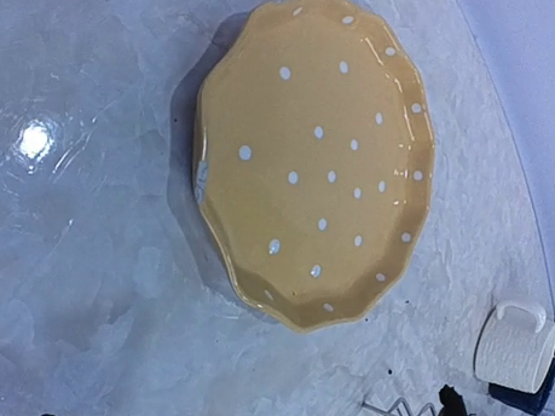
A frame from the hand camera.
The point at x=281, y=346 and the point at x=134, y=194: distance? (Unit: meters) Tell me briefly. As the crow flies, the point at x=281, y=346 to the point at x=134, y=194 is 0.134 m.
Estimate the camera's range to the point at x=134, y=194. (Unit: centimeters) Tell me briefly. The distance between the lens and the point at x=134, y=194 is 18.8 cm.
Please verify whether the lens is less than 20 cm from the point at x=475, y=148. no
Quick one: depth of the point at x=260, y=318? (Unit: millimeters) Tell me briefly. The z-distance from the camera to the point at x=260, y=318 is 244 mm.
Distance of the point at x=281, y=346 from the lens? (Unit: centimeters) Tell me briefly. The camera is separated from the point at x=281, y=346 by 25.7 cm.
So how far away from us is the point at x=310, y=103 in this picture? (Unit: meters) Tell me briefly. The distance between the lens and the point at x=310, y=103 is 0.236 m.
